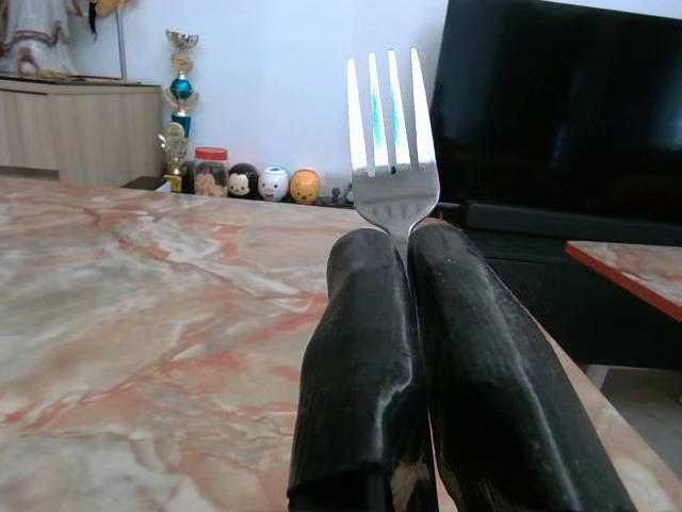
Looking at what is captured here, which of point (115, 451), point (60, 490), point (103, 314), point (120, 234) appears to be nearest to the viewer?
point (60, 490)

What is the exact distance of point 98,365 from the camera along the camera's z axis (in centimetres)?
32.9

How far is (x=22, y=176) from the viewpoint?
36.09 inches

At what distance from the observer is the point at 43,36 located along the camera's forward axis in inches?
44.59

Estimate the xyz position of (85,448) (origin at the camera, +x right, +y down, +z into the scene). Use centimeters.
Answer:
(-15.5, 11.8, 25.6)

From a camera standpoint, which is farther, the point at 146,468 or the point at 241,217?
the point at 241,217

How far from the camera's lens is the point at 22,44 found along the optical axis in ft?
3.596

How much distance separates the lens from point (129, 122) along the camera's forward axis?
1.203m

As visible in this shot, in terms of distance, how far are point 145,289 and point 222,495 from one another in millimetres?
275

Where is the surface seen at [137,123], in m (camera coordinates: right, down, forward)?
(-0.606, -0.378, 1.257)

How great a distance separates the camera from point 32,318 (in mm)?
380

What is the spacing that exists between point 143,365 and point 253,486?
146 millimetres

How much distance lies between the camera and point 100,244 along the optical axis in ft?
1.820

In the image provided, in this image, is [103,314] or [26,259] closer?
[103,314]

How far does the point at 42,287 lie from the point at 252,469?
32.4cm

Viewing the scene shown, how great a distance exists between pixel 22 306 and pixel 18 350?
0.078m

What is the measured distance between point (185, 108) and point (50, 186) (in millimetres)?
732

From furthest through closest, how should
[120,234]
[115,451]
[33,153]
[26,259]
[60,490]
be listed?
[33,153] → [120,234] → [26,259] → [115,451] → [60,490]

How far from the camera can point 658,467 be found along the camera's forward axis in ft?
0.962

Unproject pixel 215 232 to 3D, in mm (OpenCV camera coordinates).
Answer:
(-194, -30, 650)

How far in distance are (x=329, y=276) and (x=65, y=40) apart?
1.524 m

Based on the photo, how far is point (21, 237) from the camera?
55.1 centimetres

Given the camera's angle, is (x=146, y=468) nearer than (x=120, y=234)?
Yes
